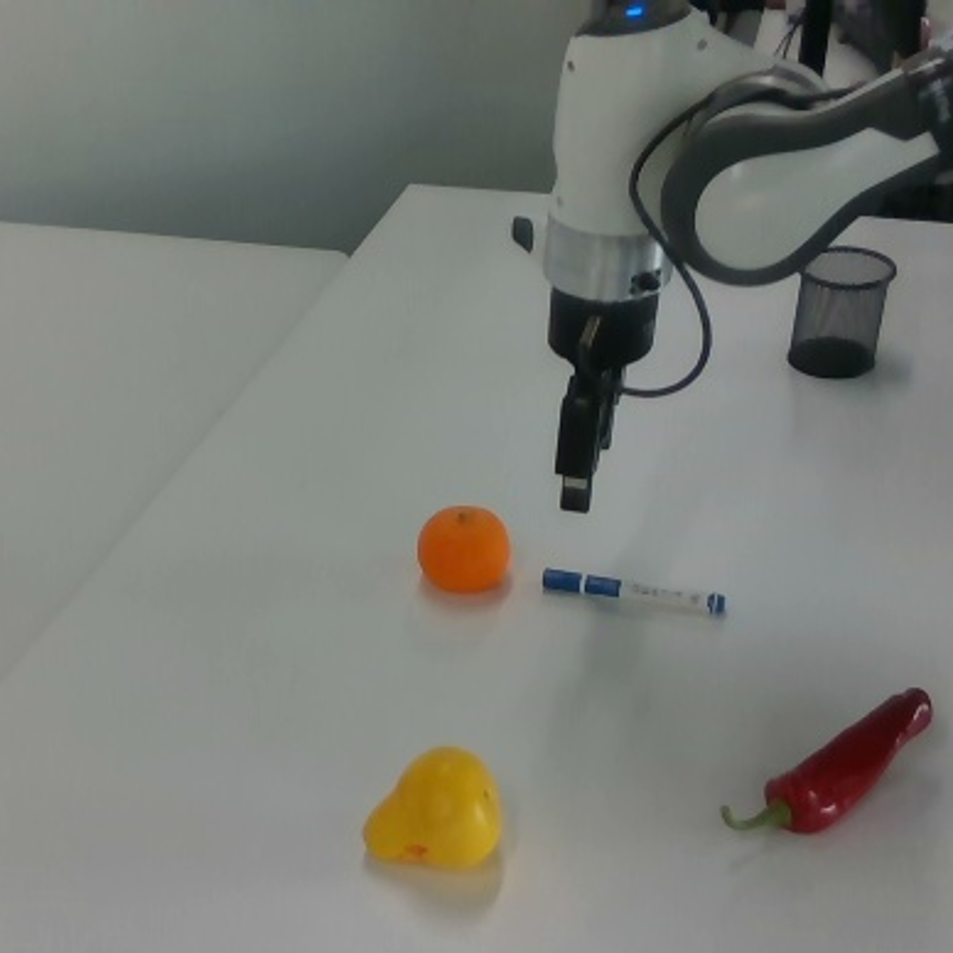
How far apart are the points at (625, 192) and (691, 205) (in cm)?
9.6
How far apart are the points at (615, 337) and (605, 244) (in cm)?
7.3
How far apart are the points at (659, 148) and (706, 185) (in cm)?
9.3
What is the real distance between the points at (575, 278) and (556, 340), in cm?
5.9
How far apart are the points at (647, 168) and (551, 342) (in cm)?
15.1
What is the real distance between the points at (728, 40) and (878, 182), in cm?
15.0
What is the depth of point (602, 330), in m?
1.023
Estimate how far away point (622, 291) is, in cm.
99.7
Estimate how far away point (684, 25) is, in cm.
90.8
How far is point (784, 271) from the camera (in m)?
0.884
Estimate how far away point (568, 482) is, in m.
1.081
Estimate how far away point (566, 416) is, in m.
1.035
